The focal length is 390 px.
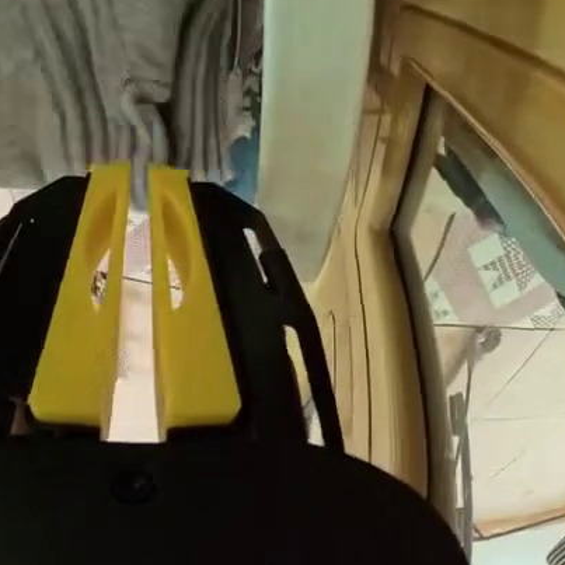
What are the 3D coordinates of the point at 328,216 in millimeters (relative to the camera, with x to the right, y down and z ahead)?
(18, -24, 150)

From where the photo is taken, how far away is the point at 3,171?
0.896 feet

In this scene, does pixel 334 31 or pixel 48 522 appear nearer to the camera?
pixel 48 522

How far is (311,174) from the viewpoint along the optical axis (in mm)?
137

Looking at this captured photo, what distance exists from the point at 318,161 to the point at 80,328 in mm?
97

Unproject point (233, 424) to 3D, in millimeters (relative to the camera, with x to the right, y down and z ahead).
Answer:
(-7, 25, 70)

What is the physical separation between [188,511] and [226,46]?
0.32 meters

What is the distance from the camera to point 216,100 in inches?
11.83

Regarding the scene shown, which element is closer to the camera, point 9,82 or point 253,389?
point 253,389

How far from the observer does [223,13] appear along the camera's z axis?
10.26 inches

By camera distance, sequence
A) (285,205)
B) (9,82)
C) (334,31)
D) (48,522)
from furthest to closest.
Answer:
1. (9,82)
2. (285,205)
3. (334,31)
4. (48,522)

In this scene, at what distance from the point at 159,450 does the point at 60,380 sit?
22 millimetres

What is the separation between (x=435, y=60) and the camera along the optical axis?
0.706 ft

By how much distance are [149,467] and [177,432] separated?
0.01 meters

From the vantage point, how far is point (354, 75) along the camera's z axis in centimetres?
11.4

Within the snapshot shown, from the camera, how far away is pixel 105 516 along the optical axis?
46 millimetres

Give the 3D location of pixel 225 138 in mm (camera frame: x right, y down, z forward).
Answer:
(-46, -125, 326)

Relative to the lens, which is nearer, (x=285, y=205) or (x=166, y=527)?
(x=166, y=527)

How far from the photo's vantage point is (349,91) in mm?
117

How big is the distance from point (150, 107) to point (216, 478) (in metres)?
0.28

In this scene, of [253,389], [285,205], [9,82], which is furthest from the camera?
[9,82]

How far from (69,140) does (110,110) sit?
44 mm

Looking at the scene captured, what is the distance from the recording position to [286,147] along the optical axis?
0.423ft
